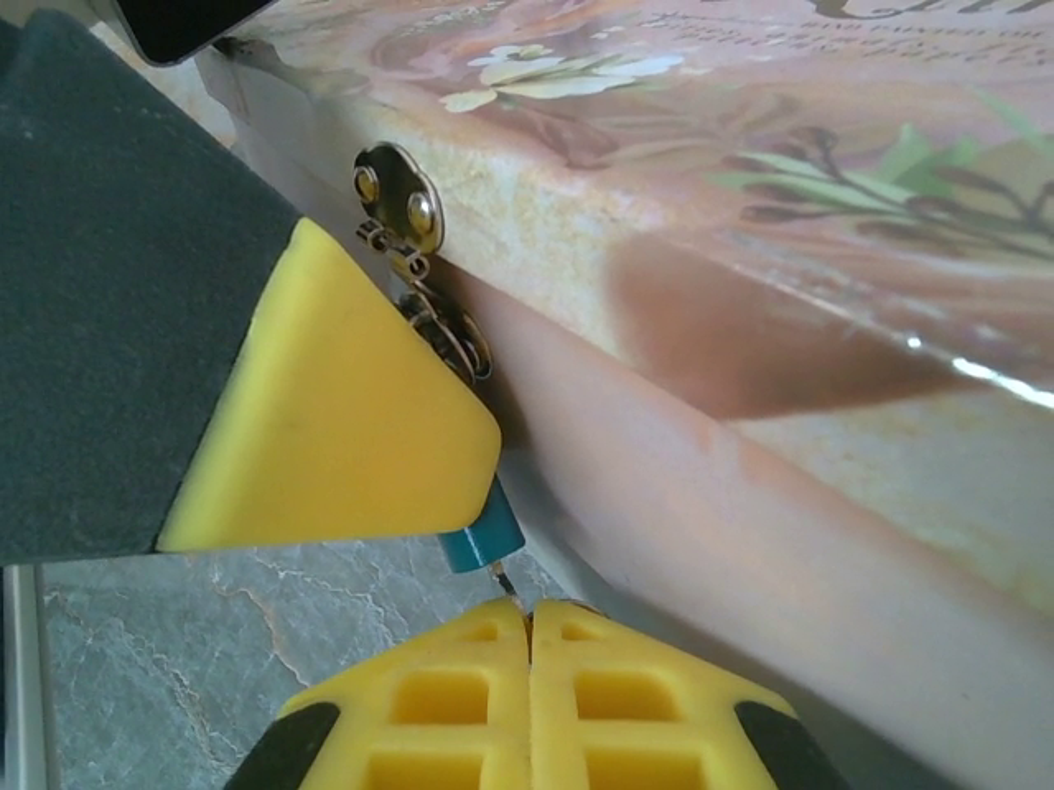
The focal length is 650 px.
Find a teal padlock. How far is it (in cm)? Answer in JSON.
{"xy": [478, 537], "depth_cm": 8.8}
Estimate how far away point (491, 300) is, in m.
0.084
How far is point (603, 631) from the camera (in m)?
0.080
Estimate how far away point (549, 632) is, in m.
0.080
